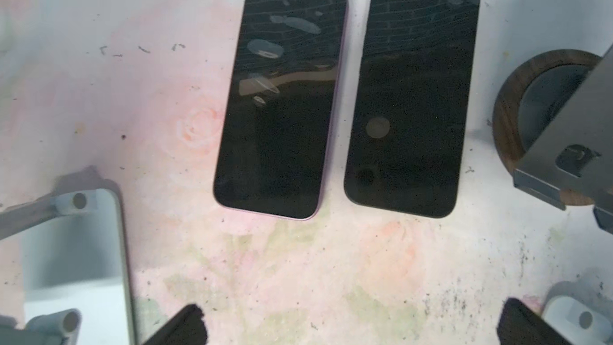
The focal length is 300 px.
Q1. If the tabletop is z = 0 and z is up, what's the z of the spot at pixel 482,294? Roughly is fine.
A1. 0 cm

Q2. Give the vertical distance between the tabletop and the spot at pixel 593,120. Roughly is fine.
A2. 6 cm

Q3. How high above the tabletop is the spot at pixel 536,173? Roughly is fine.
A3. 4 cm

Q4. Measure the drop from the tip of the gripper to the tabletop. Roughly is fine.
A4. 10 cm

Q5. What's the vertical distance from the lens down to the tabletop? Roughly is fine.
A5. 20 cm

